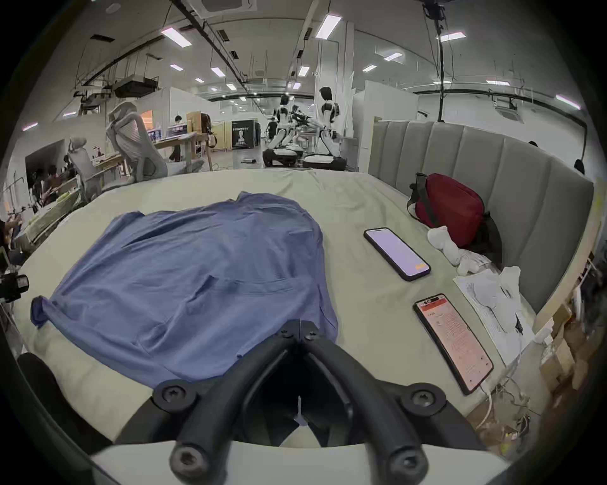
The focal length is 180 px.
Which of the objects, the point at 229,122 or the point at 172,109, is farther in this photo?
the point at 229,122

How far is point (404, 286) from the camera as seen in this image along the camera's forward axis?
264 mm

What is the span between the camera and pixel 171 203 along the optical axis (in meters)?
0.497

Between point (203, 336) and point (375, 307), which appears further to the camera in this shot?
point (375, 307)

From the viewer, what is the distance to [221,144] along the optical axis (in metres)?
6.126

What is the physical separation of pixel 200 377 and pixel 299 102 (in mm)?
7860

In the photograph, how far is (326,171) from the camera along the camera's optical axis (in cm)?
92.6

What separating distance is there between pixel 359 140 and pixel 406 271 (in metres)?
3.004

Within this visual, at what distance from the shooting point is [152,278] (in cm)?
22.0

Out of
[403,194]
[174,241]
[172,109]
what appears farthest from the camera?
[172,109]

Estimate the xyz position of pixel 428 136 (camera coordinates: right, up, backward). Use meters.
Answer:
(0.475, 0.404, -0.500)

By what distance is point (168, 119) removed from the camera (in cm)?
404.0

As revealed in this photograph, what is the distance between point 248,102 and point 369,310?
803.6 centimetres

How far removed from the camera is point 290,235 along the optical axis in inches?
13.48

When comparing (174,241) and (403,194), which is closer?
(174,241)

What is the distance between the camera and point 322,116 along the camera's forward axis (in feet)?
7.407

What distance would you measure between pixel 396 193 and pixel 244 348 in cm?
78.0

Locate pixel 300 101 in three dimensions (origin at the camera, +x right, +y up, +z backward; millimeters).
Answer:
(-131, 5504, -5632)

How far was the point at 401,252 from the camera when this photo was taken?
0.332 metres

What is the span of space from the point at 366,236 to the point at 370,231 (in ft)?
0.063

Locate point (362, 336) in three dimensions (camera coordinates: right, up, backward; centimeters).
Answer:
(7.2, -11.4, -19.3)

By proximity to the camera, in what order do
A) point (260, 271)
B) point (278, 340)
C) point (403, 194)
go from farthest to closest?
point (403, 194), point (260, 271), point (278, 340)

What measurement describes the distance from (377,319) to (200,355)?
21.9 cm
